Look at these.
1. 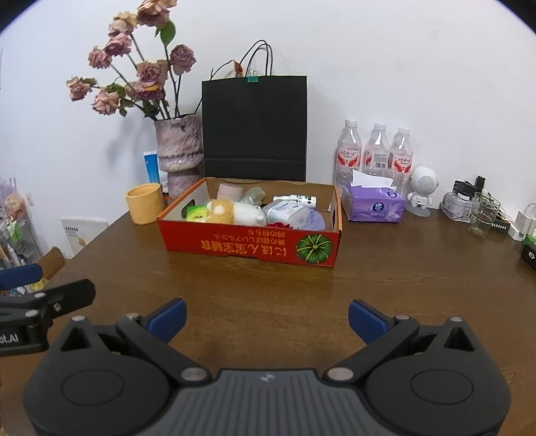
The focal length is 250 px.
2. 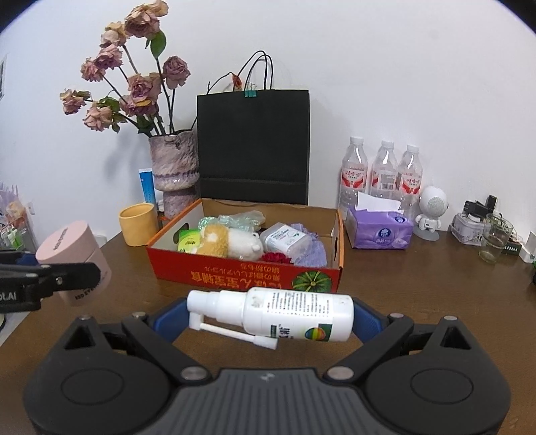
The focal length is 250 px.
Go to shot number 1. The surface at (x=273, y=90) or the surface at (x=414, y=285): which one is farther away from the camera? the surface at (x=273, y=90)
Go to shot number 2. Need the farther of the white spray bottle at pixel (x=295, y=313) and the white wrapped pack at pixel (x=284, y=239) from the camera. the white wrapped pack
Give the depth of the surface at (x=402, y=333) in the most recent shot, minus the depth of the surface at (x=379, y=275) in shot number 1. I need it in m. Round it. -0.33 metres
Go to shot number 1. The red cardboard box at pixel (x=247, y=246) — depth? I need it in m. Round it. 0.43 metres
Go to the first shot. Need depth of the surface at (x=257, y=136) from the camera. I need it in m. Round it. 0.54 metres
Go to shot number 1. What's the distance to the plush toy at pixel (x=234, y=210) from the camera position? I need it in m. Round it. 0.48 metres
